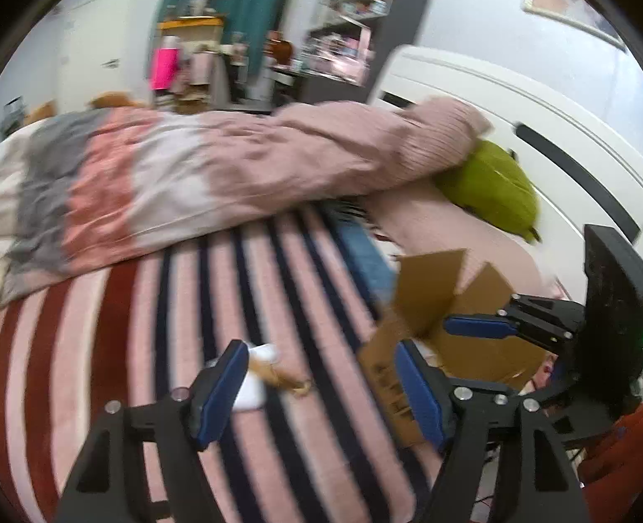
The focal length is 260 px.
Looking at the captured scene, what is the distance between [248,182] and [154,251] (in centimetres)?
21.3

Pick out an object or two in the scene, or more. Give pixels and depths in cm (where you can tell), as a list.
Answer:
- green cushion [493,189]: 53.1 cm
- striped bedspread [239,285]: 39.3 cm
- white headboard [530,119]

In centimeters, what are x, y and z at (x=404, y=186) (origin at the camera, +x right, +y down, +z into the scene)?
(21.6, -19.6, 61.9)

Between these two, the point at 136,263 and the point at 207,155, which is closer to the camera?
the point at 136,263

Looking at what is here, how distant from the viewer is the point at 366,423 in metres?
0.272

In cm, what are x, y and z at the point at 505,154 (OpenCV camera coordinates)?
(53.4, -32.2, 55.1)

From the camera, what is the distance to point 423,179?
2.233 ft

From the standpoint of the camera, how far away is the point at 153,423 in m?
0.057

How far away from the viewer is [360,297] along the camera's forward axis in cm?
43.1

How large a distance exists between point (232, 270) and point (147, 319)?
6.54 inches

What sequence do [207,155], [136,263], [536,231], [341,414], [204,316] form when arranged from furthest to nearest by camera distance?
[536,231], [207,155], [136,263], [204,316], [341,414]

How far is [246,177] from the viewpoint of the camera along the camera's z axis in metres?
0.428

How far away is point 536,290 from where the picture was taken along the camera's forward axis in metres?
0.424

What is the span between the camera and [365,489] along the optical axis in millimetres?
204

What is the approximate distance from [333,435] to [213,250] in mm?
362

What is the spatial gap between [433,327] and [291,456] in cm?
28.2

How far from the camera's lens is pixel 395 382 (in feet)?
0.858

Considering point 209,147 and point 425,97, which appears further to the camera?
point 425,97
